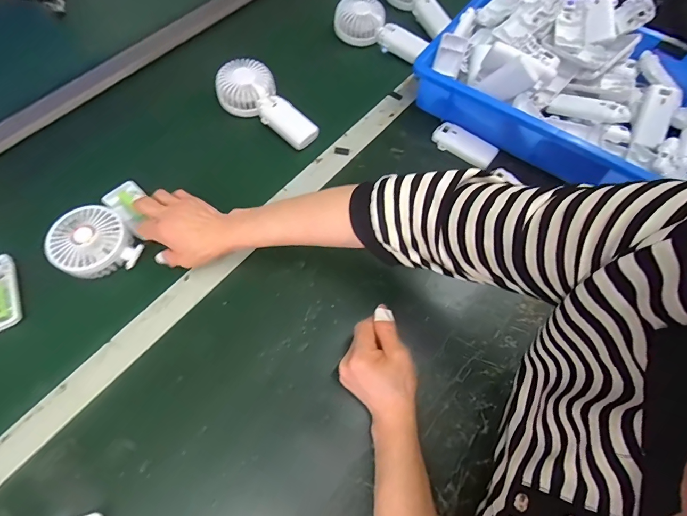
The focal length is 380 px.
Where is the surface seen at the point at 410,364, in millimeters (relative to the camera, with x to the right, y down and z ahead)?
(65, 103, 366)

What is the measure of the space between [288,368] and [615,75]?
0.645 metres

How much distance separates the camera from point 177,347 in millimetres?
430

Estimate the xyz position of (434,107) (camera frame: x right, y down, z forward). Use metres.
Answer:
(0.138, -0.227, 0.572)

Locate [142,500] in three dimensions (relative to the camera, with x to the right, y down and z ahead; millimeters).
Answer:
(-194, 235, 366)

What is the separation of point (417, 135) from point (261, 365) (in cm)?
40.7

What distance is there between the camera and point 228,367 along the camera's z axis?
421 mm

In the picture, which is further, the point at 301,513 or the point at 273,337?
the point at 273,337

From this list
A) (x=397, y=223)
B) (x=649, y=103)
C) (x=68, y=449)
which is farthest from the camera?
(x=649, y=103)

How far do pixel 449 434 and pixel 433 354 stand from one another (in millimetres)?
83

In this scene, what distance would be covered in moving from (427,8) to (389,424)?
744 mm

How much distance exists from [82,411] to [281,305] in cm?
23.2

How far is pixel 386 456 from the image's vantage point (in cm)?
35.4

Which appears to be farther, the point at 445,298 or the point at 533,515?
the point at 445,298

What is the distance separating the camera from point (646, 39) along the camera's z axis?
56.4cm

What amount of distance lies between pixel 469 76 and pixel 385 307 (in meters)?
0.386

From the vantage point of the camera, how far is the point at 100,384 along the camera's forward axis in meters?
0.409

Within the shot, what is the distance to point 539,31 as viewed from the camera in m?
0.568

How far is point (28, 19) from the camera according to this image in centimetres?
72.0

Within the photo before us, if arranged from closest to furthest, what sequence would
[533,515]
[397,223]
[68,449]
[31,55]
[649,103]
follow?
[533,515] → [397,223] → [68,449] → [649,103] → [31,55]

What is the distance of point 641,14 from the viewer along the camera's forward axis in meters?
0.562

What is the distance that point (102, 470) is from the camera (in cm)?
37.4
